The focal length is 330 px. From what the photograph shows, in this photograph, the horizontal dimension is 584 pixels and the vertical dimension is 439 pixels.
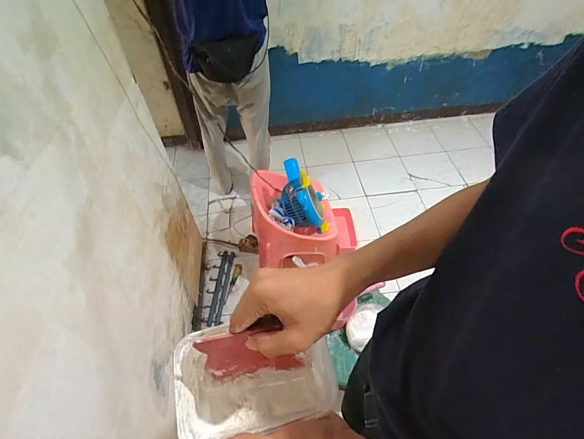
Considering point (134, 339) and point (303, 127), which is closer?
point (134, 339)

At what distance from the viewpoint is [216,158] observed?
6.195ft

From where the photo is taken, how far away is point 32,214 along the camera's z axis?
1.668 ft

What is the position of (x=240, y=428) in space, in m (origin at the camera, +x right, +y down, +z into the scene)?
(-0.057, 0.232, 0.367)

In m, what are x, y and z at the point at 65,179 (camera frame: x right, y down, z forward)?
(-0.416, -0.073, 0.607)

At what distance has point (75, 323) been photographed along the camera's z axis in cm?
58.9

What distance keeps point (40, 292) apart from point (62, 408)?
0.620ft

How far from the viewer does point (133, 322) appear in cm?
81.8

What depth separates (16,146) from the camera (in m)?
0.496

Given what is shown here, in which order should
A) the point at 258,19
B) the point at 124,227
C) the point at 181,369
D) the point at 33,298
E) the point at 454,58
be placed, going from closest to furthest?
the point at 181,369 < the point at 33,298 < the point at 124,227 < the point at 258,19 < the point at 454,58

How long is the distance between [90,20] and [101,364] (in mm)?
773

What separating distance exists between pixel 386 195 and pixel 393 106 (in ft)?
2.339

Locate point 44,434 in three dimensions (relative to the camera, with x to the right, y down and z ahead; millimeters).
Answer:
(-361, 314, 482)

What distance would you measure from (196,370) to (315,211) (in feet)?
3.216

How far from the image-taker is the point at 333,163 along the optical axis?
7.024 feet

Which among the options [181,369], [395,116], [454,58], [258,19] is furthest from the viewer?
[395,116]

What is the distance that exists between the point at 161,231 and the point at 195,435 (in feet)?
2.687

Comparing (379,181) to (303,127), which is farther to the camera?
(303,127)

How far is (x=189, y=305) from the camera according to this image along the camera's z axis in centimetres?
131.9

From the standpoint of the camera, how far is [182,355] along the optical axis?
0.377 m

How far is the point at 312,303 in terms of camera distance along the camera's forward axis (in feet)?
1.006

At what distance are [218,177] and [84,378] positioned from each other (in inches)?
56.16
